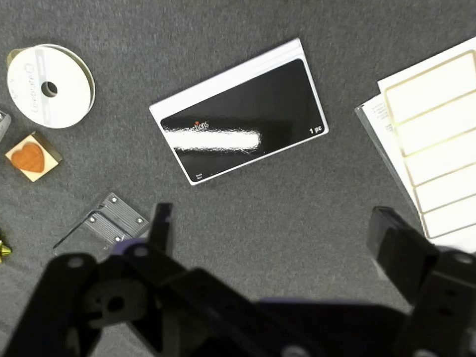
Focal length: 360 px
- Give the depth of the white ribbon spool relative to the camera.
A) 766 millimeters B) 449 millimeters C) 1307 millimeters D) 263 millimeters
- B
- Please determine how far apart the reddish-brown heart @ x=28, y=158 and the white ribbon spool @ x=66, y=102 are.
A) 48 millimeters B) 100 millimeters C) 23 millimeters
- B
- Before I go further, how long is the flat black-and-white pack?
A) 130 millimeters B) 202 millimeters
- B
- Determine the physical width of the white ribbon spool.
A) 49 millimeters B) 104 millimeters C) 460 millimeters D) 219 millimeters
- B
- Can I get the width of the flat black-and-white pack?
A) 62 millimeters B) 30 millimeters C) 128 millimeters D) 266 millimeters
- C
